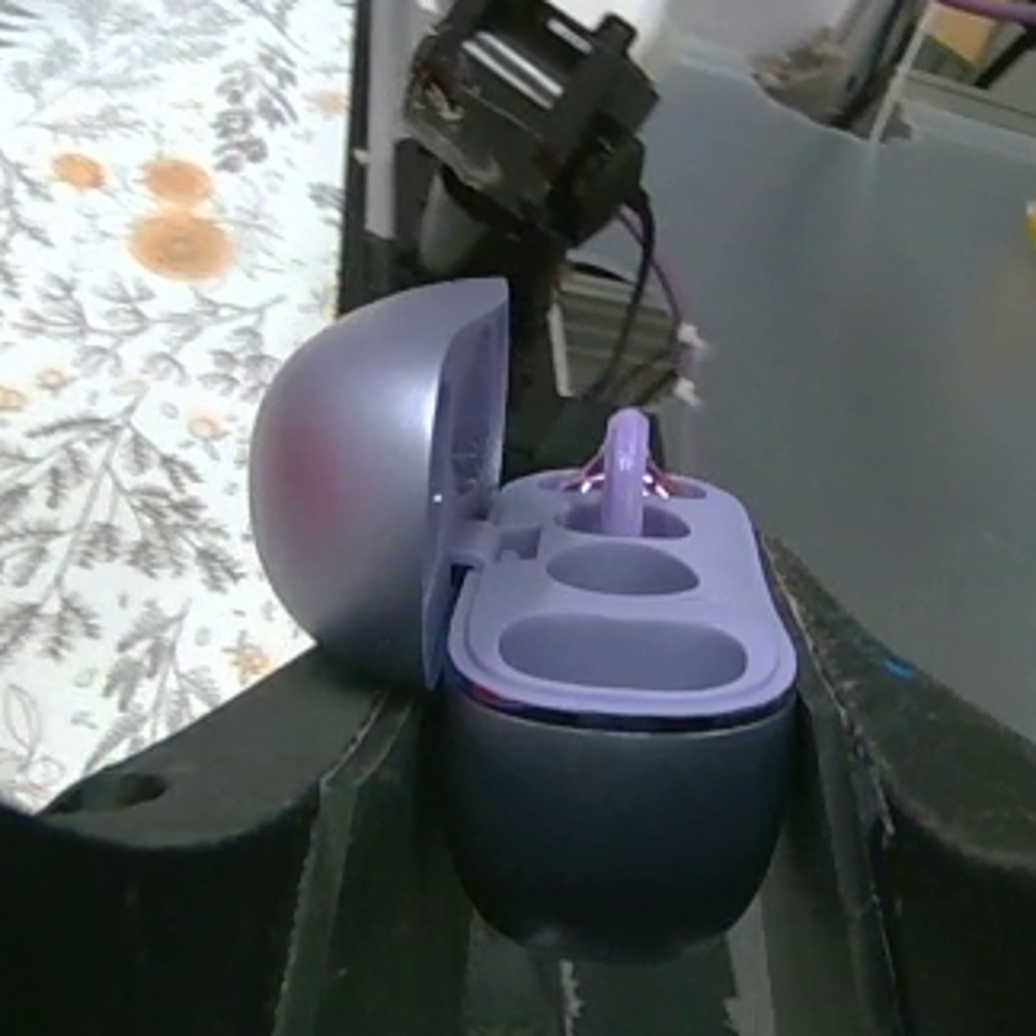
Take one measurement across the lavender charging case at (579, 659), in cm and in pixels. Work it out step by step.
Real size ≈ 5.5 cm
Edges: (358, 312), (741, 914)
Size in the image = √((741 − 358)² + (914 − 312)²) = 714 px
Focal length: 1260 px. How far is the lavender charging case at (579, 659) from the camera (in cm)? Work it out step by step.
Depth = focal length × real size ÷ size in the image = 1260 × 5.5 ÷ 714 = 9.7 cm
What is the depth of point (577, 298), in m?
0.575
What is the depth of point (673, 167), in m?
0.690
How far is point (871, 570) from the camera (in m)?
0.535
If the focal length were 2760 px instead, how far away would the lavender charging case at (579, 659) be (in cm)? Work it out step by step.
Depth = focal length × real size ÷ size in the image = 2760 × 5.5 ÷ 714 = 21.3 cm
